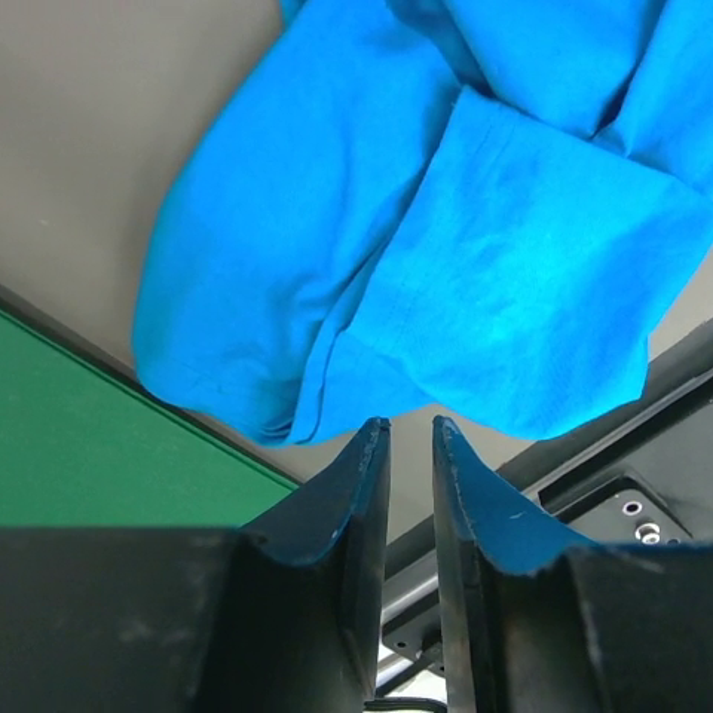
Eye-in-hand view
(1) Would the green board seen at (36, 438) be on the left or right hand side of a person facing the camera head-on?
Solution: right
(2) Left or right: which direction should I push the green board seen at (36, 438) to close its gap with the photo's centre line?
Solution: right
